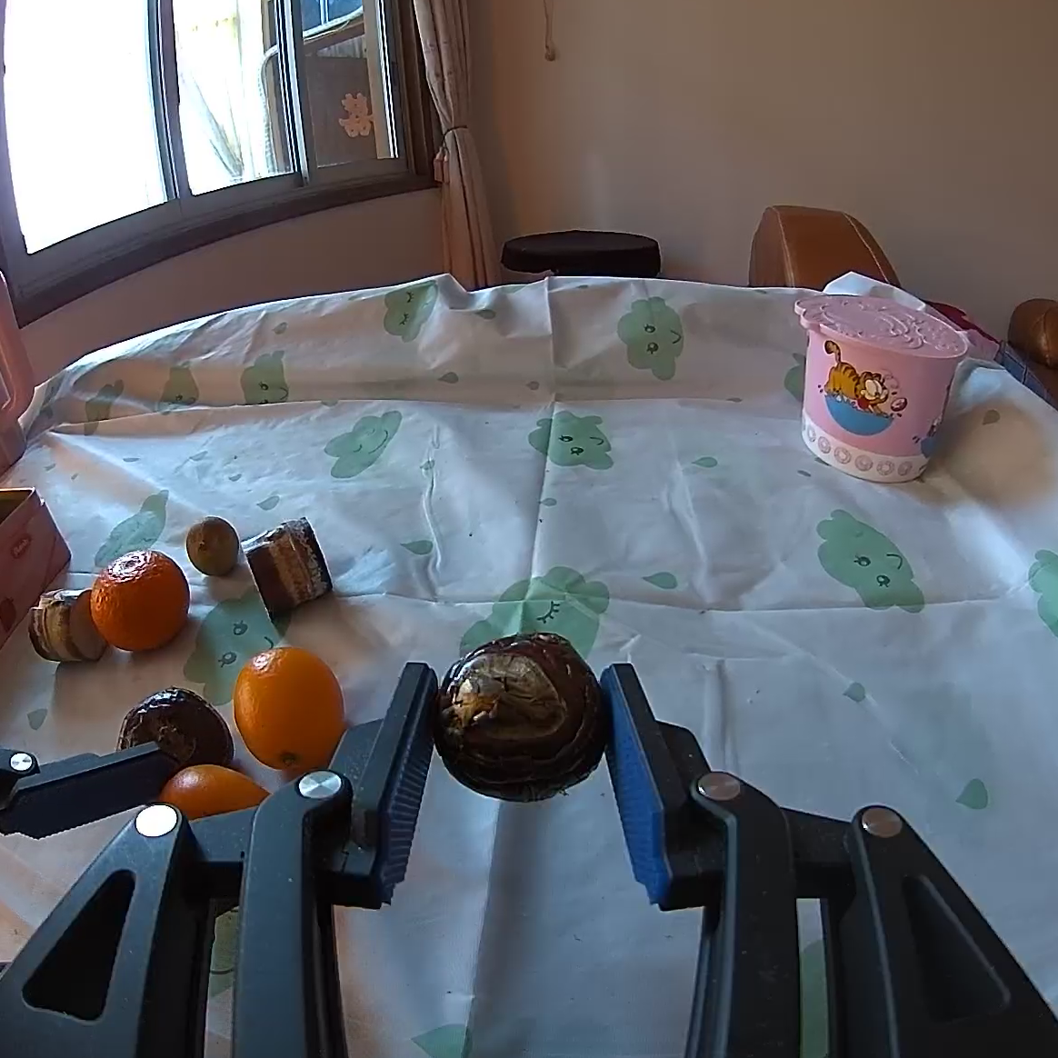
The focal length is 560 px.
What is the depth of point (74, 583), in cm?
23.7
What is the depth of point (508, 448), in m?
0.303
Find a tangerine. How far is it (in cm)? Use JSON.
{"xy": [141, 594], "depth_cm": 18.7}
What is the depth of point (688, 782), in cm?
8.0
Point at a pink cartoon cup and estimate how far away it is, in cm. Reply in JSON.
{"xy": [883, 360], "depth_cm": 22.3}
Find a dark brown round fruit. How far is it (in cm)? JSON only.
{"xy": [519, 725], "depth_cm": 10.0}
